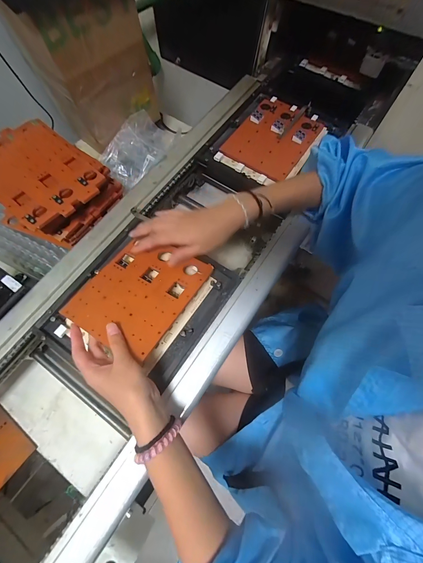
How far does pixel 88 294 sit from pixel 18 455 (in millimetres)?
326

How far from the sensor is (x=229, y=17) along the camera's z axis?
1.860ft

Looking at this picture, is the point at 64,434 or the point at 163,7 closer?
the point at 64,434

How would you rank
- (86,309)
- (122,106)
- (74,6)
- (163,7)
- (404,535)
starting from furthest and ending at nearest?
(163,7) > (122,106) > (74,6) > (86,309) > (404,535)

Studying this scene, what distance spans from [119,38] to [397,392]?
0.69 m

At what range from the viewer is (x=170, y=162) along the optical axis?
0.53 meters

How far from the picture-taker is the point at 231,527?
0.905 feet

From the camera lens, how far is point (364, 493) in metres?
0.18

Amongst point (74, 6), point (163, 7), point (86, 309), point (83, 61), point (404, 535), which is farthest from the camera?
point (163, 7)

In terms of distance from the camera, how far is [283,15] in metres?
0.55

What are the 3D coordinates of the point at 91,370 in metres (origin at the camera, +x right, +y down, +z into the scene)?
(-0.150, 0.112, 0.305)

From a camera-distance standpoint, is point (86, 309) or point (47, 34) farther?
point (47, 34)

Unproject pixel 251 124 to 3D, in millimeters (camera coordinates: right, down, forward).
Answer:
(89, -347, 551)

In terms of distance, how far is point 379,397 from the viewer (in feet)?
0.69

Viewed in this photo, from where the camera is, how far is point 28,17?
15.00 inches

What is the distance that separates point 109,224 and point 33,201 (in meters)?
0.12

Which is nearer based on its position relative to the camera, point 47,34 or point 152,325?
point 152,325

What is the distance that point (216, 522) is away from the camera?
260mm

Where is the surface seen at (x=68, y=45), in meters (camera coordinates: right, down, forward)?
(-0.243, -0.400, 0.433)

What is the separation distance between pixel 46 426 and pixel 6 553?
0.19 meters

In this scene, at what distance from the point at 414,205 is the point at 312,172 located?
173mm

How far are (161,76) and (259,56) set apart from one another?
337mm

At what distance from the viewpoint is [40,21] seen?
0.39 meters
